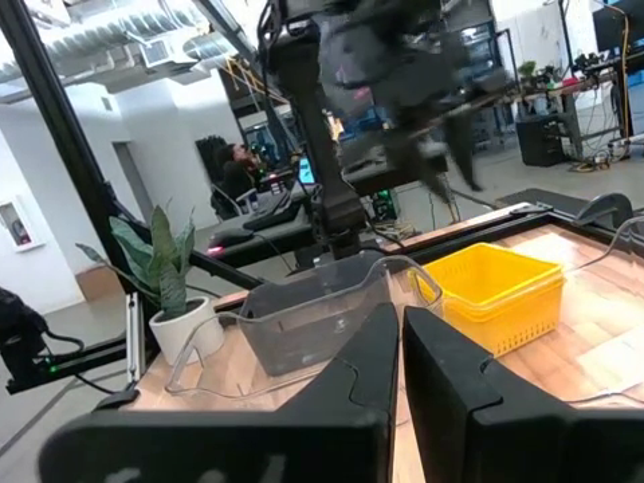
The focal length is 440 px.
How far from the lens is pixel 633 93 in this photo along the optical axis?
141.33 inches

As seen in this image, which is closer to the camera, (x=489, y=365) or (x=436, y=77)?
(x=489, y=365)

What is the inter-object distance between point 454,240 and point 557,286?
14.76 inches

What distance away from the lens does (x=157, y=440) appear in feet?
0.12

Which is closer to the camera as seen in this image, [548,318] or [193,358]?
[548,318]

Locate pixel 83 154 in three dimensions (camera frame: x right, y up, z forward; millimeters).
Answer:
(-375, 137, 725)

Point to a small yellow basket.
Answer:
(495, 291)

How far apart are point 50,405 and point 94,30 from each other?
293.8 centimetres

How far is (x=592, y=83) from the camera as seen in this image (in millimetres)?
3495

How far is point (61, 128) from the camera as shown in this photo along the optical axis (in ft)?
2.33

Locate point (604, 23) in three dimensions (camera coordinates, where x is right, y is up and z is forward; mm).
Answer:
(2398, 1853, 3452)

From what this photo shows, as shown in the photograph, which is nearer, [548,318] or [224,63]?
[548,318]

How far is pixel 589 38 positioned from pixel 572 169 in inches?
46.89

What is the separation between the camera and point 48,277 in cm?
430.8

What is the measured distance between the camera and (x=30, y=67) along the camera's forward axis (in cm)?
69.0

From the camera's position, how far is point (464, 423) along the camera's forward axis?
6.0 centimetres

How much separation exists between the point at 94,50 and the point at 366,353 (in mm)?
4844

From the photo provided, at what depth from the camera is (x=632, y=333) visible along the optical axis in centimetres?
39.1
